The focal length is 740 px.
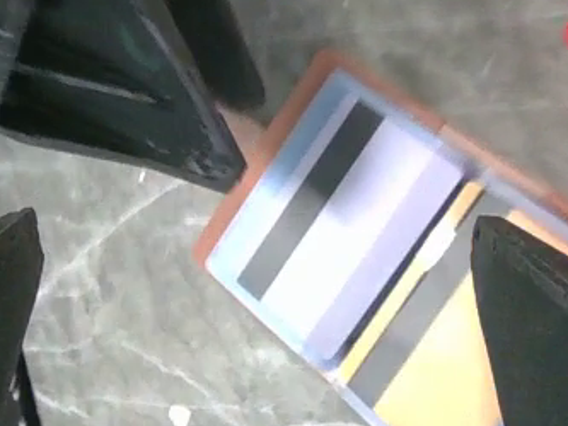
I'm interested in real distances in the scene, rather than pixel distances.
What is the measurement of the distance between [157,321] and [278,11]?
14.1 cm

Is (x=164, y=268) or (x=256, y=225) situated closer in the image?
(x=256, y=225)

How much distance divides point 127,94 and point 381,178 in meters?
0.11

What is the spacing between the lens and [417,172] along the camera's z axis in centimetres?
27.5

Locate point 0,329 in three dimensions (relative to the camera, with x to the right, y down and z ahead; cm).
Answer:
(-5.0, 2.0, 13.1)

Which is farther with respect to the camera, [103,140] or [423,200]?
[423,200]

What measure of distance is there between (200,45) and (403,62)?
0.08 m

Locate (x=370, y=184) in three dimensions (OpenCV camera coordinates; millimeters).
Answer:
(33, -11, 282)

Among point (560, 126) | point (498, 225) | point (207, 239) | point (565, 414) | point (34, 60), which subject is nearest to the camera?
point (565, 414)

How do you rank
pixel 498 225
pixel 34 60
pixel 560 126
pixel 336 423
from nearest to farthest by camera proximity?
pixel 498 225
pixel 34 60
pixel 560 126
pixel 336 423

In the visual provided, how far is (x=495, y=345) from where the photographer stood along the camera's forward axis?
136 mm

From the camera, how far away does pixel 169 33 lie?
0.666 feet

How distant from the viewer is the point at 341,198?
11.28 inches

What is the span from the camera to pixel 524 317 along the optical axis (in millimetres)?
119

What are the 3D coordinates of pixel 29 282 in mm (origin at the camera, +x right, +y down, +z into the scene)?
(-50, 13, 146)

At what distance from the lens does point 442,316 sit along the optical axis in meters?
0.27

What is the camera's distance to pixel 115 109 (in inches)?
8.75

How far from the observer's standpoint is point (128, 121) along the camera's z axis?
0.736ft

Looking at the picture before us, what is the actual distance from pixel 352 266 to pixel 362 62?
79 mm

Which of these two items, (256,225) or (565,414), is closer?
(565,414)

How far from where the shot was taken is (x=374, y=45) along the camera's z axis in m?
0.28

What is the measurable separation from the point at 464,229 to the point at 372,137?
4.9cm

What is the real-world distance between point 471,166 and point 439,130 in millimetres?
18
